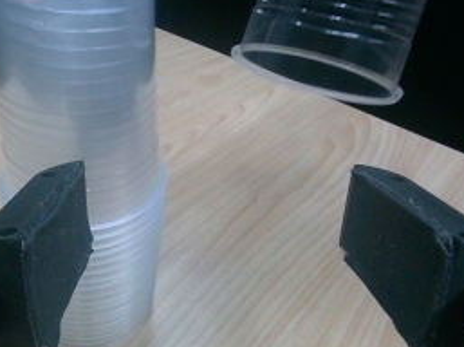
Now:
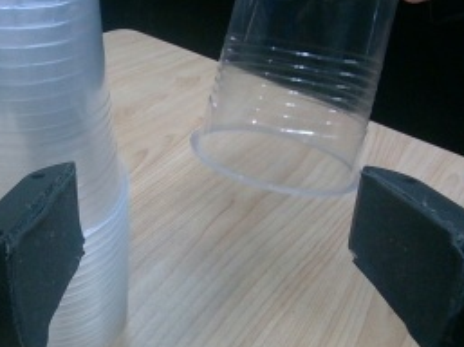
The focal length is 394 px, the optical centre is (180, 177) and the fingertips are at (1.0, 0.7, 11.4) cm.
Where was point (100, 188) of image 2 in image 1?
[141, 175]
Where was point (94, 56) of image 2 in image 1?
[147, 45]
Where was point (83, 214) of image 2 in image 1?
[122, 202]
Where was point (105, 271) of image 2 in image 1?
[137, 260]
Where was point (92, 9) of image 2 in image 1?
[148, 0]
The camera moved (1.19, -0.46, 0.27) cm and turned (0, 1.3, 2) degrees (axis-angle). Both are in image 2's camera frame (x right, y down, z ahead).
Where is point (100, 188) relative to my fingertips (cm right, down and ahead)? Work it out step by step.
In image 1: (141, 175)
Lens distortion: small
With the camera's turn undone = (141, 175) rotated by (0, -1.3, -2) degrees = (132, 177)
Disparity in x = 132 − 100 = 32 px
Pixels from centre = 132 − 180 = -48 px
Depth = (focal length × move right − pixels from centre × move ahead) / disparity = (394 × 1.19 − (-48) × 0.27) / 32 = (468.86 − (-12.96)) / 32 = 481.82 / 32 = 15.1 cm
Right of the camera = (x − centre x) × depth / focal length = (100 − 180) × 15.1 / 394 = -3.1 cm
Down from the camera = (y − centre y) × depth / focal length = (188 − 177) × 15.1 / 394 = 0.4 cm
Offset = (right, down, depth) − fingertips = (-3.1, 0.4, 15.1) − (1.0, 0.7, 11.4) = (-4.1, -0.3, 3.7) cm
Between the fingers? no
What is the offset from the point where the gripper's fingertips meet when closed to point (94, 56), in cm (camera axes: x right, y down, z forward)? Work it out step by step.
In image 1: (147, 45)
Lens distortion: small
With the camera's turn undone = (147, 45) rotated by (0, -1.3, -2) degrees = (133, 46)
Disparity in x = 133 − 94 = 39 px
Pixels from centre = 133 − 180 = -47 px
Depth = (focal length × move right − pixels from centre × move ahead) / disparity = (394 × 1.19 − (-47) × 0.27) / 39 = (468.86 − (-12.69)) / 39 = 481.55 / 39 = 12.3 cm
Right of the camera = (x − centre x) × depth / focal length = (94 − 180) × 12.3 / 394 = -2.7 cm
Down from the camera = (y − centre y) × depth / focal length = (56 − 177) × 12.3 / 394 = -3.8 cm
Offset = (right, down, depth) − fingertips = (-2.7, -3.8, 12.3) − (1.0, 0.7, 11.4) = (-3.7, -4.5, 0.9) cm
Between the fingers? no
